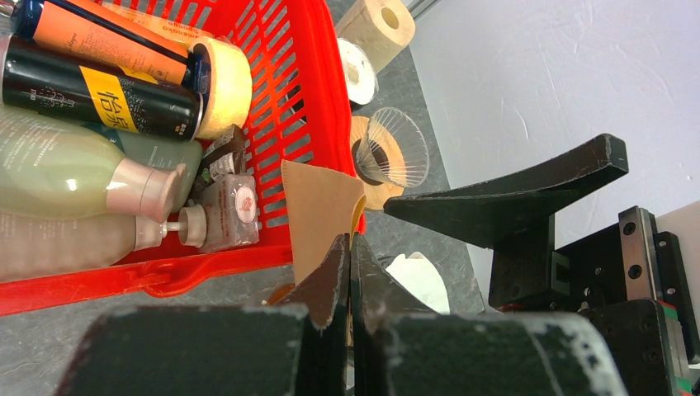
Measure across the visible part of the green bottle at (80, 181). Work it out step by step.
Real size: about 7.1 cm
Edge pixels: (72, 218), (93, 133)
Size in pixels = sqrt((93 - 72)^2 + (218 - 133)^2) = 88 px
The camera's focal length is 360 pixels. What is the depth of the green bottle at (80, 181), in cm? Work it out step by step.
Distance = focal length * real size / size in pixels = 360 * 7.1 / 88 = 29.0 cm
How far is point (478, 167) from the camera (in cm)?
77.7
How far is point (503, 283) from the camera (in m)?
0.204
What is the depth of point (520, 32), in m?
0.682
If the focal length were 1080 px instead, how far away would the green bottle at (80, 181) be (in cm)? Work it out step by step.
Distance = focal length * real size / size in pixels = 1080 * 7.1 / 88 = 87.1 cm
